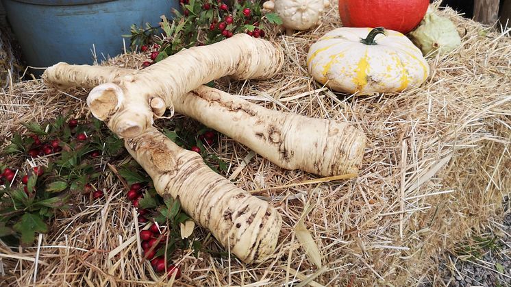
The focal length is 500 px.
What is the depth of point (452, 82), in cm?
82.1
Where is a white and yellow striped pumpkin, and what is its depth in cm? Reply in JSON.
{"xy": [367, 61], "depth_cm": 73.9}
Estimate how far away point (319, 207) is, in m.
0.640
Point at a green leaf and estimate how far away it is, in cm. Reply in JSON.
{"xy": [30, 227], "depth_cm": 57.6}
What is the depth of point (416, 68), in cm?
75.9
